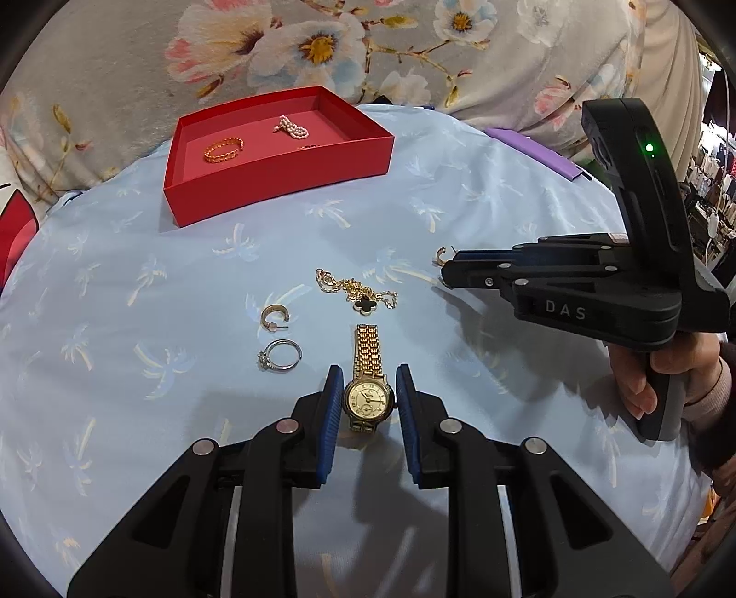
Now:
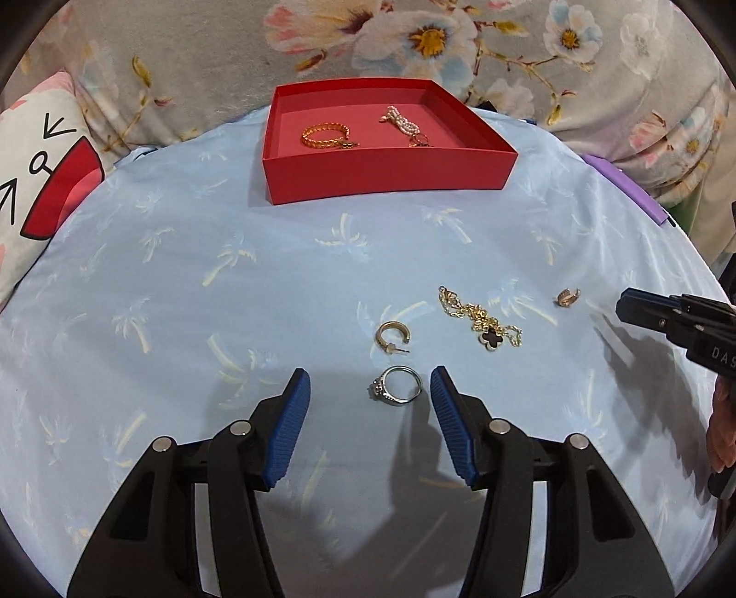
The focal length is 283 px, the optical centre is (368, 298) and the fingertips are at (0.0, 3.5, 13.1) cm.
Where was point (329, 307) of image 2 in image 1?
[223, 303]
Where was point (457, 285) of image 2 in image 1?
[332, 265]
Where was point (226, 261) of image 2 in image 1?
[143, 282]
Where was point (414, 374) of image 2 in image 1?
[294, 345]
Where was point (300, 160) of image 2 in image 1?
[199, 182]
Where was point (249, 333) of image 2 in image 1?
[163, 336]
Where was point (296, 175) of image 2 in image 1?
[196, 197]
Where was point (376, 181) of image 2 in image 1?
[268, 187]
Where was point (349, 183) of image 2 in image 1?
[243, 195]
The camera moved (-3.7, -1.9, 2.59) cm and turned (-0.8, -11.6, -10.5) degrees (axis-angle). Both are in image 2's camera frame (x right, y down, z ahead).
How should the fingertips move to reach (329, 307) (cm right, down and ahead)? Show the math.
Match in image 1: (223, 303)
Lens distortion: too large to triangulate
Estimated depth: about 16.1 cm
Right of the camera = (x - centre x) * depth / focal length = (329 - 368) * 16.1 / 283 = -2.2 cm
Down from the camera = (y - centre y) * depth / focal length = (307 - 298) * 16.1 / 283 = 0.5 cm
From the fingertips = (right, down, depth) - fingertips = (-2.2, 0.5, 16.1) - (0.0, 3.5, 13.1) = (-2.2, -3.0, 3.0) cm
Would the fingertips close on that exact spot? no
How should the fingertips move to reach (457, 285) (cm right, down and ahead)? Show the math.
Match in image 1: (332, 265)
Lens distortion: small
Without the rotation = (332, 265) rotated by (0.8, 11.6, 10.5) degrees = (396, 260)
Shift in x = 396 - 457 = -61 px
Pixels from centre = 396 - 368 = 28 px
Depth = (focal length * move right - pixels from centre * move ahead) / shift = (283 * (-3.7) - 28 * 2.59) / (-61) = (-1047.1 - 72.52) / (-61) = -1119.62 / (-61) = 18.4 cm
Right of the camera: about 6.0 cm
Down from the camera: about -0.9 cm
From the fingertips = (right, down, depth) - fingertips = (6.0, -0.9, 18.4) - (0.0, 3.5, 13.1) = (6.0, -4.4, 5.3) cm
Would the fingertips close on that exact spot? no
